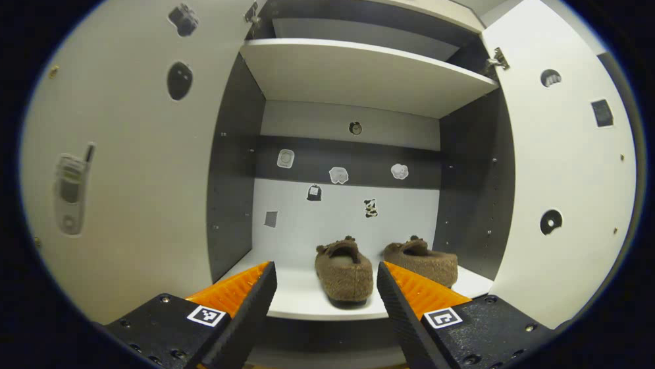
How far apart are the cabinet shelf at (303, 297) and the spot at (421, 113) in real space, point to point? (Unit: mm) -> They're about 531 mm apart.
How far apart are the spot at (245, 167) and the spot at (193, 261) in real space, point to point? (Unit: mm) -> They're about 260 mm apart.
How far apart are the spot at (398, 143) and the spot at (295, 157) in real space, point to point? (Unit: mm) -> They're about 255 mm apart.
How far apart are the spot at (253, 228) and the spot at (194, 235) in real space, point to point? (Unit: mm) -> They're about 305 mm apart.
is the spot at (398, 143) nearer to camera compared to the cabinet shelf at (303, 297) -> no
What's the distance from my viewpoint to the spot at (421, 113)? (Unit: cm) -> Approximately 47.8 cm.
